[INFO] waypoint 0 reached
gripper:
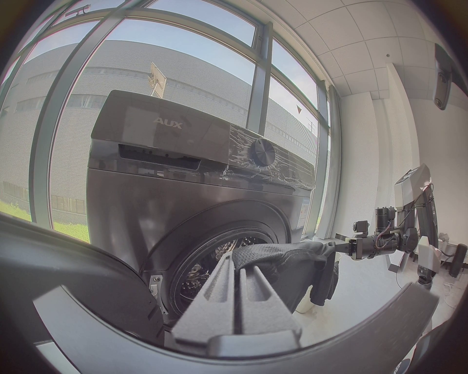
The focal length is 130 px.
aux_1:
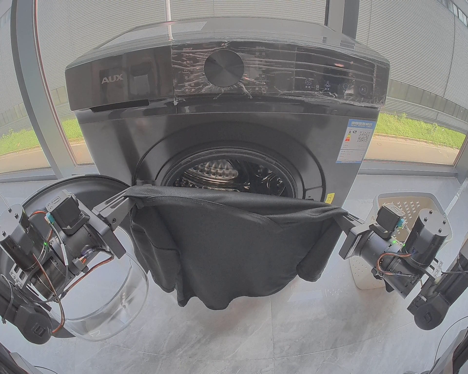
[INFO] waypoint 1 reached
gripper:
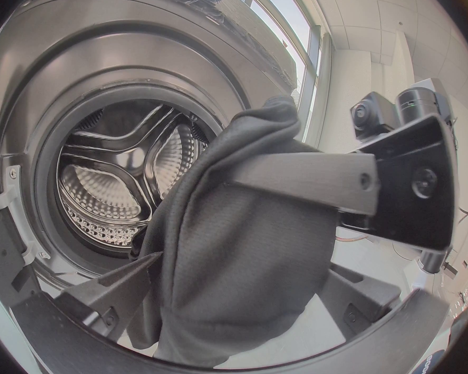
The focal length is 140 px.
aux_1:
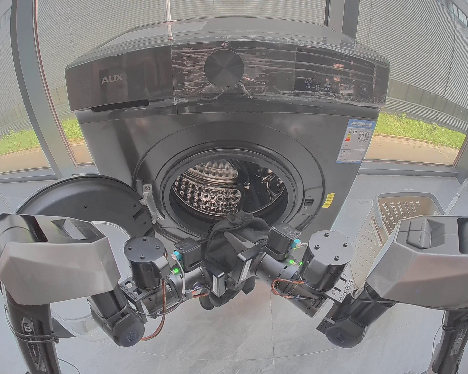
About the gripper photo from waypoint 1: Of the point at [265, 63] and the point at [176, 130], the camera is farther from the point at [176, 130].
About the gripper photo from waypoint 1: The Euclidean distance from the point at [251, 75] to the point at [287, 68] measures 12.2 centimeters.
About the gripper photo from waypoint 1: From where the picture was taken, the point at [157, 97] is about 12.3 centimeters away.
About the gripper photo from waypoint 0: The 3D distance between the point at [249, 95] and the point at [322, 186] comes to 182.2 centimeters.
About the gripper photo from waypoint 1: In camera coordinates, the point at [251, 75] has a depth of 19.0 centimeters.
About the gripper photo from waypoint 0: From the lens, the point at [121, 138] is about 12.4 centimeters away.
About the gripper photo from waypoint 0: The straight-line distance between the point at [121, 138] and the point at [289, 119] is 166.6 centimeters.
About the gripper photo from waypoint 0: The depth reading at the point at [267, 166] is 26.7 centimeters.
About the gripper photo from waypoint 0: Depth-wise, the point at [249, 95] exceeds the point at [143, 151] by 89.8 centimeters.
